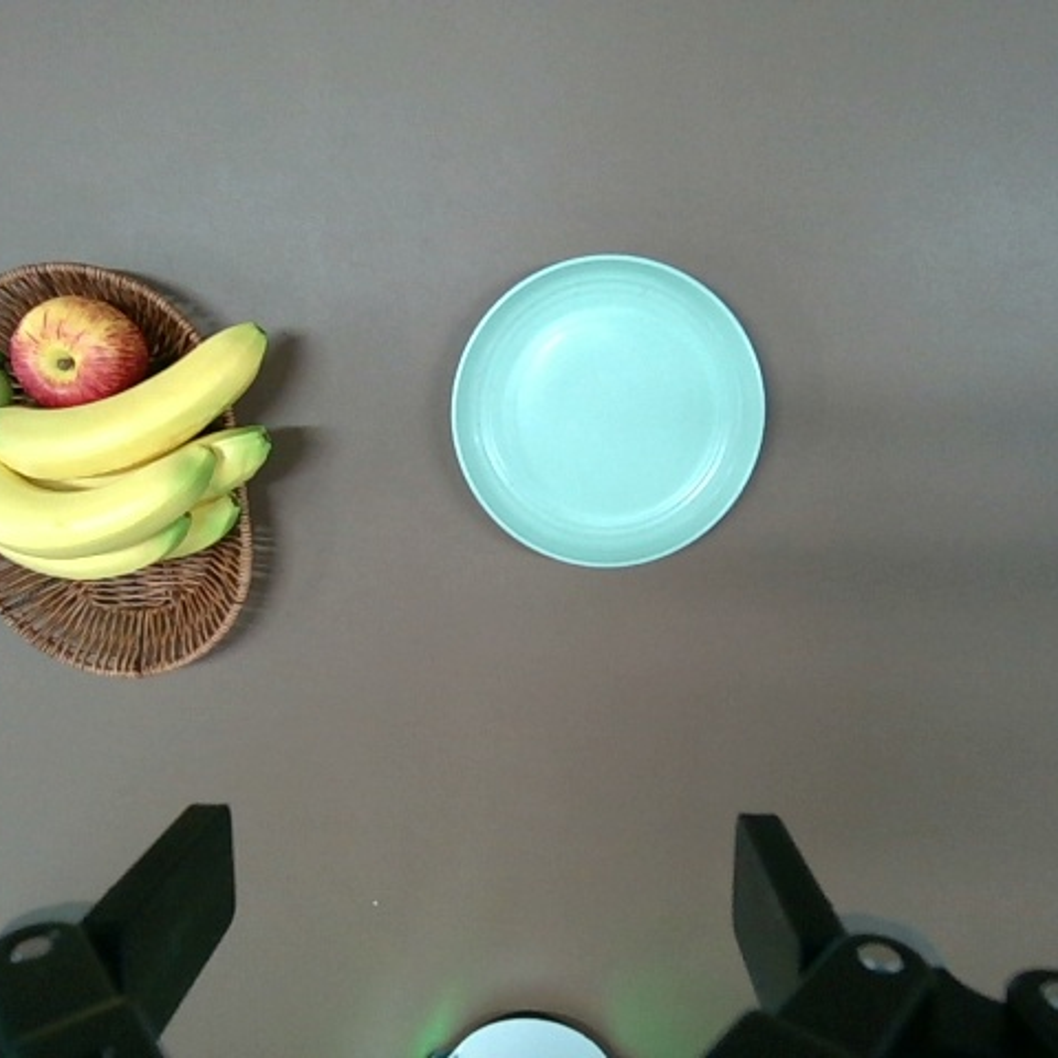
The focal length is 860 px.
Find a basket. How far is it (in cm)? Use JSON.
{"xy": [146, 622], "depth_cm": 61.1}
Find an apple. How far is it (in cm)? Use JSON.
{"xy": [78, 351], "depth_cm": 50.4}
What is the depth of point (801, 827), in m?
0.640
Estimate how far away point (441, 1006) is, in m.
0.698
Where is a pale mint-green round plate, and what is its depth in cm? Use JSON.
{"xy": [607, 386], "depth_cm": 55.9}
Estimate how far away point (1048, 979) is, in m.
0.098
